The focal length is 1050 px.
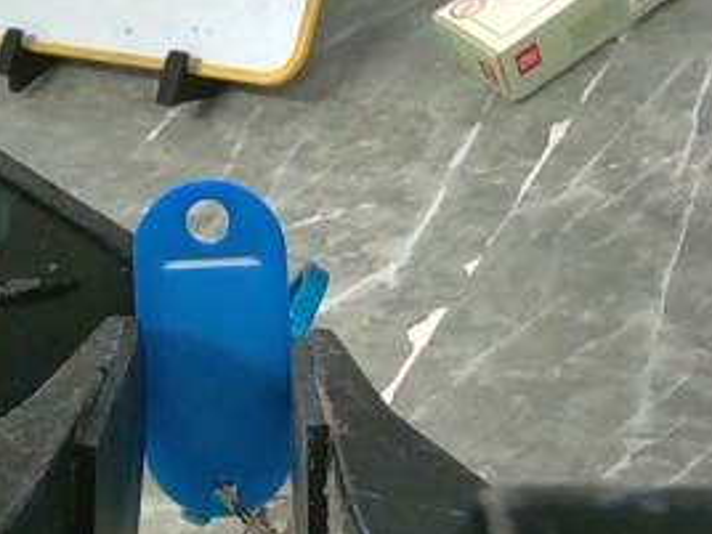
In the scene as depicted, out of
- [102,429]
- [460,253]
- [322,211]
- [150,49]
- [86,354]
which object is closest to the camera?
[102,429]

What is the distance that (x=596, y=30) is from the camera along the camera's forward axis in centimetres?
50.1

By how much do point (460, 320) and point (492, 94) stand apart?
0.14 meters

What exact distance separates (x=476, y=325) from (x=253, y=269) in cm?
28.3

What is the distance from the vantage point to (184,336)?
0.15 m

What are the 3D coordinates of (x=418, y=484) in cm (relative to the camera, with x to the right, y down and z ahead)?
(0.5, 1.8, 8.8)

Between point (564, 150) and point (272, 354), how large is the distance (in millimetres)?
347

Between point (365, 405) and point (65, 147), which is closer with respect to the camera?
point (365, 405)

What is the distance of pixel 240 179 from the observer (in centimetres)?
53.1

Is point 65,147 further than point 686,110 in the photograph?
Yes

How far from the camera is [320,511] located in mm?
94

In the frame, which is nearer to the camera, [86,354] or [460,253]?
[86,354]

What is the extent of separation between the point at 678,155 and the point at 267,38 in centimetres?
21.6

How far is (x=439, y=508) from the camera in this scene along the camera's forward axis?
8.2cm

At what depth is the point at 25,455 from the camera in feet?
0.31

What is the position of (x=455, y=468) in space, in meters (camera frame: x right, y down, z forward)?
(0.009, 0.018, 0.093)

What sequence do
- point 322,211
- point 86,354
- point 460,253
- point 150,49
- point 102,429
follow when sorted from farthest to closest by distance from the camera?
point 150,49 → point 322,211 → point 460,253 → point 86,354 → point 102,429

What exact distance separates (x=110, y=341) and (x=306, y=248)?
1.144 feet

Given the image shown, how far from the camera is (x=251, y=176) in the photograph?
1.742 ft

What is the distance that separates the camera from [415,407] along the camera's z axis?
40.4 cm

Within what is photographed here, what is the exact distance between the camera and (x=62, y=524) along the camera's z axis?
85 mm

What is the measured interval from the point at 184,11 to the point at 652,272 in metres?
0.30

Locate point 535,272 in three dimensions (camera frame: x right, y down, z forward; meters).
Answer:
(0.072, 0.002, 0.431)
